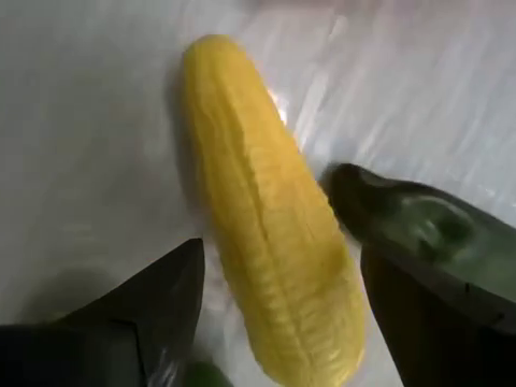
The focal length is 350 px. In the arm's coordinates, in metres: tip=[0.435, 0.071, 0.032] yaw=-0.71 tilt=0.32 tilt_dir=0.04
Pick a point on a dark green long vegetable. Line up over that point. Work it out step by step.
Dark green long vegetable: pixel (440, 230)
Where the gripper would land: (281, 254)
Gap right in the image ≈ 0.059 m
Gap up in the image ≈ 0.003 m
Image right, in the arm's axes = (cos(yaw), sin(yaw)) = (cos(-0.71), sin(-0.71)) = (0.758, -0.652)
Image up, in the arm's axes = (-sin(yaw), cos(yaw)) = (0.652, 0.758)
Move = gap right × image right + gap up × image up = 0.059 × (0.758, -0.652) + 0.003 × (0.652, 0.758) = (0.047, -0.036) m
Goal = tip + move = (0.435, 0.071) + (0.047, -0.036) = (0.482, 0.035) m
Distance to move = √(0.047² + (-0.036)²) = 0.059 m
Lined up before moving (within 0.02 m)? 0.059 ≥ 0.02, so no
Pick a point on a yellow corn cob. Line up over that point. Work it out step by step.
Yellow corn cob: pixel (257, 216)
Where the gripper would land: (281, 254)
Gap right in the image ≈ -0.010 m
Gap up in the image ≈ 0.013 m
Image right, in the arm's axes = (cos(yaw), sin(yaw)) = (cos(-0.71), sin(-0.71)) = (0.758, -0.652)
Image up, in the arm's axes = (-sin(yaw), cos(yaw)) = (0.652, 0.758)
Move = gap right × image right + gap up × image up = -0.010 × (0.758, -0.652) + 0.013 × (0.652, 0.758) = (0.001, 0.016) m
Goal = tip + move = (0.435, 0.071) + (0.001, 0.016) = (0.436, 0.087) m
Distance to move = √(0.001² + 0.016²) = 0.016 m
Lined up before moving (within 0.02 m)? 0.016 < 0.02, so yes
